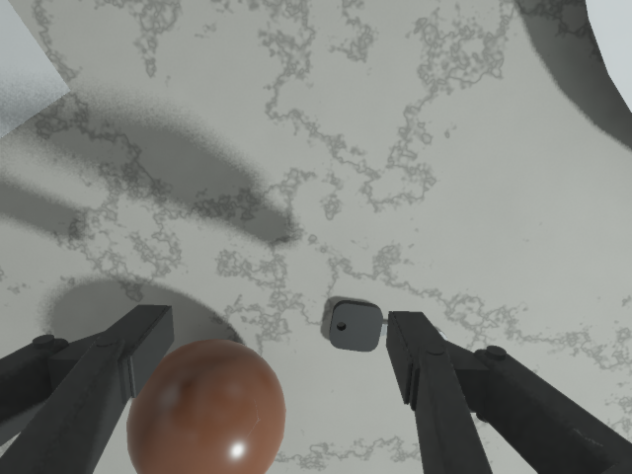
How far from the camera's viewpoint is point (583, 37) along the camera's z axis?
14.3 cm

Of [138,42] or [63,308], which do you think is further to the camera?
[63,308]

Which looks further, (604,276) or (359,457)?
(359,457)

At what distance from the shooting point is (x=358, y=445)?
0.187 m

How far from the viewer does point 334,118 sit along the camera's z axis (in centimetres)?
15.0

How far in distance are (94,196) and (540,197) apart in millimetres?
175

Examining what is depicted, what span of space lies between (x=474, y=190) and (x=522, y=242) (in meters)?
0.030

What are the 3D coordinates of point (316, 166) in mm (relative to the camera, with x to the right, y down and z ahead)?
(0, -27, 154)

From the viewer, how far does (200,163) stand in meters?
0.154

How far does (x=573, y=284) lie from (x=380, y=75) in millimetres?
116

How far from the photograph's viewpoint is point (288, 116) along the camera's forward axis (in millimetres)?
150

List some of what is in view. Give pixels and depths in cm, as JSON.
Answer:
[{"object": "ball", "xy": [207, 413], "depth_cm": 12.5}, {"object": "key", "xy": [358, 326], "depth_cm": 16.7}]

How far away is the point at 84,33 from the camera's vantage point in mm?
143

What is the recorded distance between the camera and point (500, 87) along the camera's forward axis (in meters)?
0.147

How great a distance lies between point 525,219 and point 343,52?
96 millimetres

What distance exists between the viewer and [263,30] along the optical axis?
0.467ft

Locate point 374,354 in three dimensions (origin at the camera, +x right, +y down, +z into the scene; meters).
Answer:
(0.026, 0.051, 0.175)
